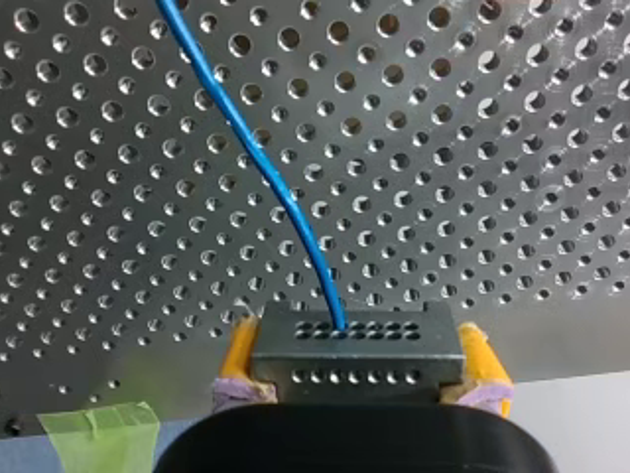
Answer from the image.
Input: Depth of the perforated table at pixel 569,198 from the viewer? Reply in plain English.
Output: Roughly 28.1 centimetres.
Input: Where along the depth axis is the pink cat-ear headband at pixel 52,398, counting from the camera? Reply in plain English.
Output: This photo doesn't show any pink cat-ear headband.
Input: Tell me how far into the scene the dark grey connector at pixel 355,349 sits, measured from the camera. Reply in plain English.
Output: 10.5 centimetres from the camera.
